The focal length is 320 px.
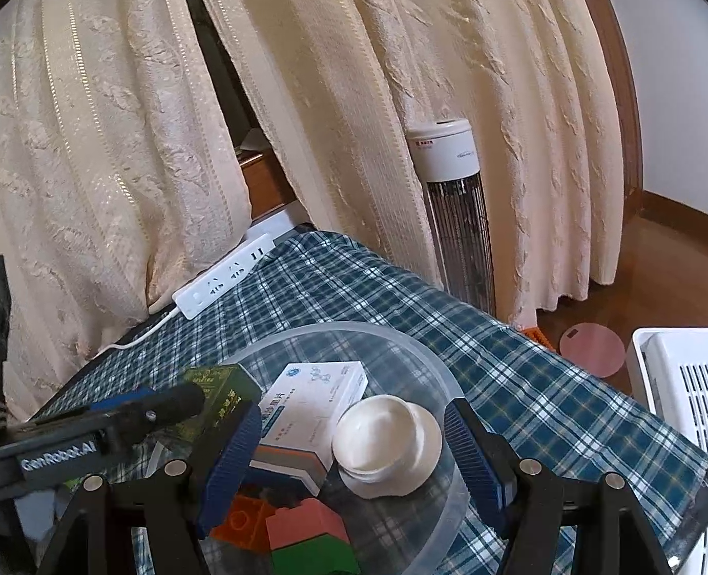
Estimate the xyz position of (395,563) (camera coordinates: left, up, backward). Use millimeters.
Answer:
(-21, -135, -110)

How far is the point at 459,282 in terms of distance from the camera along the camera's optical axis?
62.6 centimetres

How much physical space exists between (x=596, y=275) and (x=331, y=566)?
4.616ft

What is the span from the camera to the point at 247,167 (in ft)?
1.716

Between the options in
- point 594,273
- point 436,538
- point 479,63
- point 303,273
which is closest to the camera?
point 436,538

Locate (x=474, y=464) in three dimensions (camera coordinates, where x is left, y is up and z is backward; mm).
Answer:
(-33, -47, -70)

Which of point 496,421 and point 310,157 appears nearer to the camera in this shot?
point 496,421

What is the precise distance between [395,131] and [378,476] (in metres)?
0.444

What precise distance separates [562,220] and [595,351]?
0.487 metres

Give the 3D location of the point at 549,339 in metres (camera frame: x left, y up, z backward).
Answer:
(-0.733, -0.179, -1.010)

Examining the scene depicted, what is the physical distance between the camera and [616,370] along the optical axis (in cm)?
78.8

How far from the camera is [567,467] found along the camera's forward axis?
11.6 centimetres

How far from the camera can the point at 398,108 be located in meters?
0.513

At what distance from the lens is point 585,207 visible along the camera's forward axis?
83.8 cm

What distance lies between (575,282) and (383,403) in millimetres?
1191

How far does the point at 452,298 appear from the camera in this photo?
0.270 m

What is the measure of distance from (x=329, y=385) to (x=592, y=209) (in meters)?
1.189

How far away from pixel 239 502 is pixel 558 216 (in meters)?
1.083

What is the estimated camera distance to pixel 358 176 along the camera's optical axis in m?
0.512

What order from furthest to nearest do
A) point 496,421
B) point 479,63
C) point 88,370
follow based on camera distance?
point 479,63
point 88,370
point 496,421

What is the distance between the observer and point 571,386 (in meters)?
0.154

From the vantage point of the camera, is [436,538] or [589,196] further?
[589,196]
